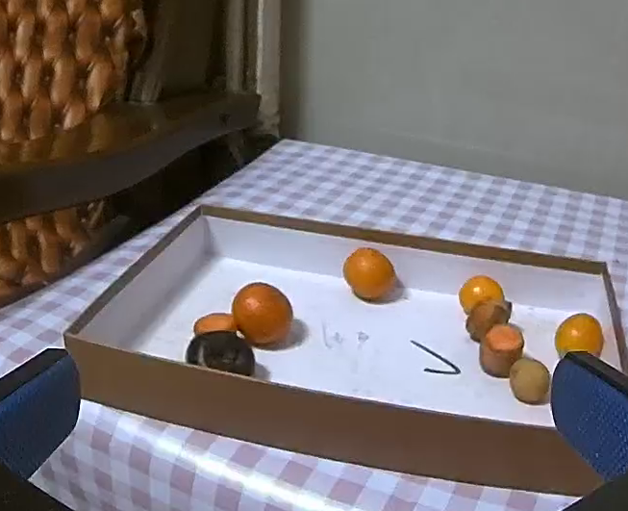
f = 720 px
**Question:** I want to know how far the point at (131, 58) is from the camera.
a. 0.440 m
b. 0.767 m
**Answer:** b. 0.767 m

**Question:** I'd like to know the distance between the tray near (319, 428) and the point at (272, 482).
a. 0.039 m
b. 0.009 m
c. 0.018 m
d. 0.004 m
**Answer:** a. 0.039 m

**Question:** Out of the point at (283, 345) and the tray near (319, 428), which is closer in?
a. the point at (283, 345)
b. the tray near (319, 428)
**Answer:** b. the tray near (319, 428)

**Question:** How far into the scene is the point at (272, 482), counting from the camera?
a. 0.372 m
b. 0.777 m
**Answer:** a. 0.372 m

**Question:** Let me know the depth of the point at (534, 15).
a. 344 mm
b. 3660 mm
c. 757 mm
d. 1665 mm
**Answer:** c. 757 mm

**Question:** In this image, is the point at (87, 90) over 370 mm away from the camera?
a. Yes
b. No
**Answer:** a. Yes

